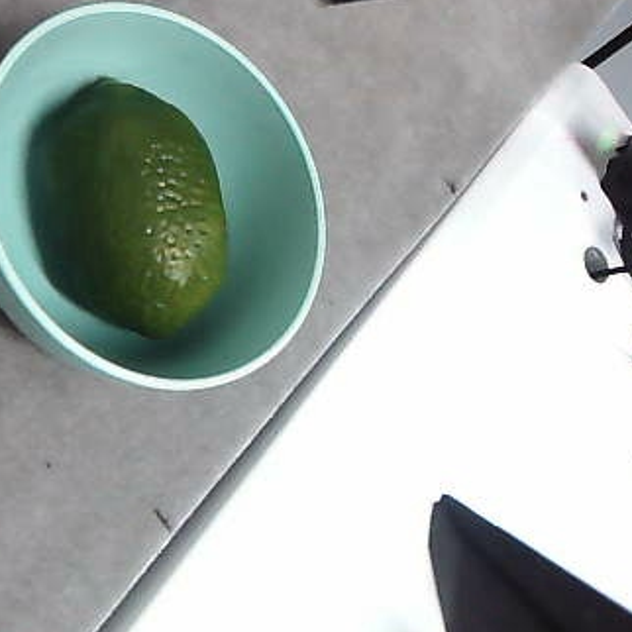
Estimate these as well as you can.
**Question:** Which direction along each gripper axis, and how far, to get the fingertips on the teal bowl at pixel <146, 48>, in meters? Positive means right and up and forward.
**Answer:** [-0.020, 0.049, 0.199]

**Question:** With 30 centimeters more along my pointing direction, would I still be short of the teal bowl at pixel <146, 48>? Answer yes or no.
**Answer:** No

